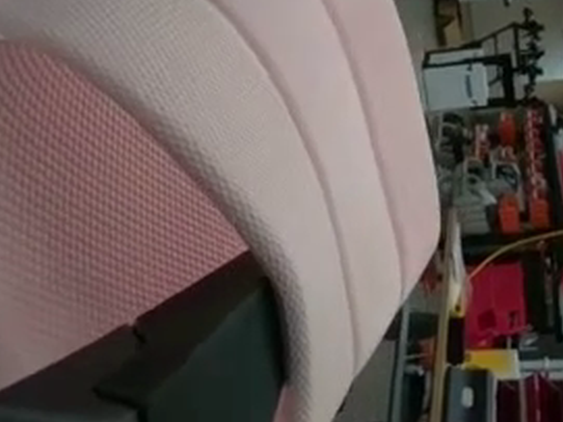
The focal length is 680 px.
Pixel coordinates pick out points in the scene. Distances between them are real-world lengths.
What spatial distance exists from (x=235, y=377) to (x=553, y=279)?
294.2cm

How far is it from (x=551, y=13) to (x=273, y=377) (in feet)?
17.270

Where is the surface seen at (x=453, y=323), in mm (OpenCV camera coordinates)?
(601, 392, 2312)

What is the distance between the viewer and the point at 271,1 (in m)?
0.117

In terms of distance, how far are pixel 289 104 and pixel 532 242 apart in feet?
9.209

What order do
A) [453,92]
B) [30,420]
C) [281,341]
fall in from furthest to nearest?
[453,92] → [281,341] → [30,420]

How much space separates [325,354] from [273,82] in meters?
0.046

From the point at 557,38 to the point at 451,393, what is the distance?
360.3 cm

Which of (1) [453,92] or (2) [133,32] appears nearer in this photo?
(2) [133,32]

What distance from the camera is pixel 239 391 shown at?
0.283 ft

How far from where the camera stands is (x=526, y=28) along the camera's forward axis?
4.791 meters

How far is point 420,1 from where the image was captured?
5.217 meters

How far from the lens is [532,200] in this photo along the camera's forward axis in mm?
2766

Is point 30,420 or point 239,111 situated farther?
point 239,111

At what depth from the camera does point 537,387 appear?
16.544ft

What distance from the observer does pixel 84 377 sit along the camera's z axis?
0.069 m

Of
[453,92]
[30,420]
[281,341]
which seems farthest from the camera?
[453,92]

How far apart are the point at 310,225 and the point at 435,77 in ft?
18.944

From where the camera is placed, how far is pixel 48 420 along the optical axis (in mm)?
52

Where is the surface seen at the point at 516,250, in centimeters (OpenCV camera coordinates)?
(100.5, 17.4, 278.5)

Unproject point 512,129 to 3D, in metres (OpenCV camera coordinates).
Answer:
(1.175, -0.410, 3.284)

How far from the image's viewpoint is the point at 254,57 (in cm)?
11.0

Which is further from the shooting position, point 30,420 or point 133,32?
point 133,32
